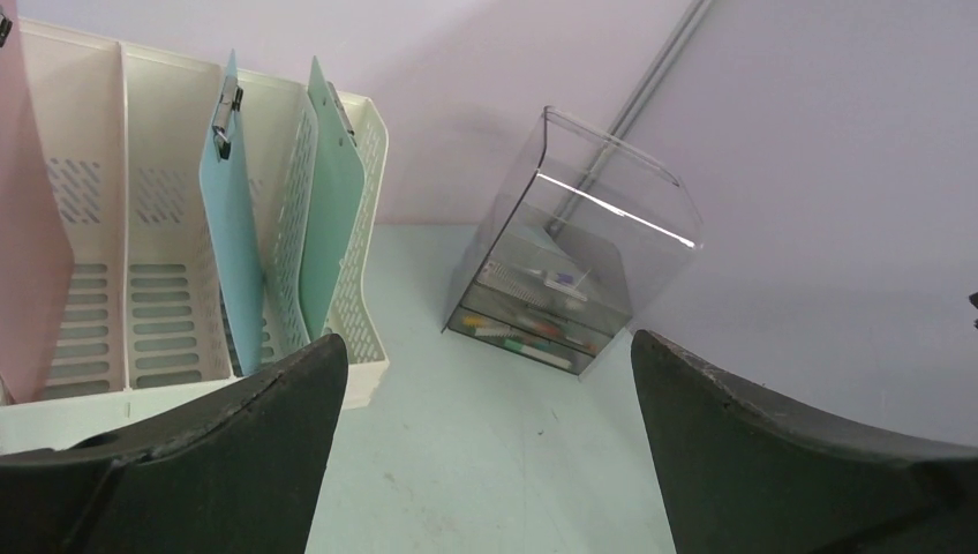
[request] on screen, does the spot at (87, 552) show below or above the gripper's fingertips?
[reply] below
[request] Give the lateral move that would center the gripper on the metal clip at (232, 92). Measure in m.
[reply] 0.217 metres to the left
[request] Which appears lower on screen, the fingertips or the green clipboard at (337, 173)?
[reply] the fingertips
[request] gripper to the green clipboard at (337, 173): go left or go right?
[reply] left
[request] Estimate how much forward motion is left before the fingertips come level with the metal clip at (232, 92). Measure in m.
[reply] 0.307 metres
